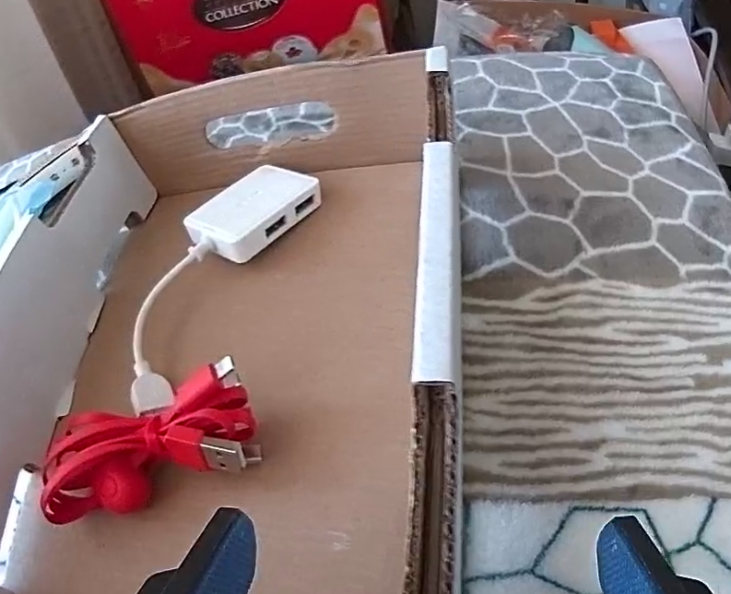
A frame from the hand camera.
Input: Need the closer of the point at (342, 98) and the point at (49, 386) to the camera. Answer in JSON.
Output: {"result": "point at (49, 386)"}
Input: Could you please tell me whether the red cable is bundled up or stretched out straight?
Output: The red cable is bundled up.
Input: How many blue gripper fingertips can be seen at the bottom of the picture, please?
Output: There are two blue gripper fingertips.
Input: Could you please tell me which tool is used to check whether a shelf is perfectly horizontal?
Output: A spirit level
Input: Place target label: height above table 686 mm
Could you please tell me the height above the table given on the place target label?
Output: The label gives a height of 686 mm above the table.
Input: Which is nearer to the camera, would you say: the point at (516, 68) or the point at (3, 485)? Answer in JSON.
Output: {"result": "point at (3, 485)"}
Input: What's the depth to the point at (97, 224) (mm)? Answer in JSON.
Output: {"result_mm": 259}
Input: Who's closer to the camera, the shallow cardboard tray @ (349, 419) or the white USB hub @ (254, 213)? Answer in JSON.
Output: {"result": "shallow cardboard tray"}
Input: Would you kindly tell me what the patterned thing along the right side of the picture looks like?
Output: It looks like a soft, fuzzy blanket with grey, brown and white patterns.
